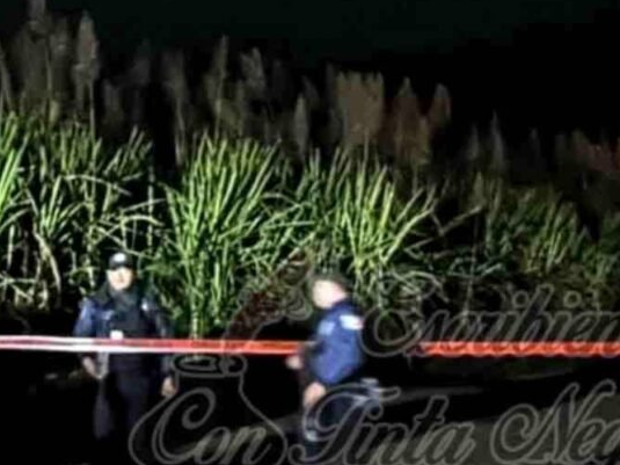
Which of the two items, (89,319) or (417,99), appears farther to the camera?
(417,99)

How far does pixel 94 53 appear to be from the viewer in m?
14.5

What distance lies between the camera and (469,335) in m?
14.4

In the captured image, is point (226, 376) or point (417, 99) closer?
point (226, 376)

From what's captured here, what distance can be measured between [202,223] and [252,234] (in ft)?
1.24

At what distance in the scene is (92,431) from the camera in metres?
12.5

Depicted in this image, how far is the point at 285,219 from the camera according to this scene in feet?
46.1

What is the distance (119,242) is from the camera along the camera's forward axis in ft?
44.9

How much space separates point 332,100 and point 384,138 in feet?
2.46

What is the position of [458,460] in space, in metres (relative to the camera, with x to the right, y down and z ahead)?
(0.79, 1.21, 12.10)

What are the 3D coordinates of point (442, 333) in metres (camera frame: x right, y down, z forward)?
(0.84, 0.64, 14.43)

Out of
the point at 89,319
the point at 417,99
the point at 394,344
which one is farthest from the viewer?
the point at 417,99

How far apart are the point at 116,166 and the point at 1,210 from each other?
3.27 ft

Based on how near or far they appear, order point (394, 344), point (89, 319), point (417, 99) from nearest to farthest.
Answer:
point (89, 319) < point (394, 344) < point (417, 99)

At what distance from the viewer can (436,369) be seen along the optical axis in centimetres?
1433

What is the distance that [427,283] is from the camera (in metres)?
14.4

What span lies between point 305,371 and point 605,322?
16.8 feet

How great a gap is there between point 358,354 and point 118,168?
13.3 ft

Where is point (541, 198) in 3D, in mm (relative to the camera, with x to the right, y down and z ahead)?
(1565, -227, 15388)

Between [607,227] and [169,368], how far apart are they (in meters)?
4.45

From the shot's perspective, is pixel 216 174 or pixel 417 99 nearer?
pixel 216 174

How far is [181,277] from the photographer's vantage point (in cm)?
1374

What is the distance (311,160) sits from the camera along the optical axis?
14610 mm
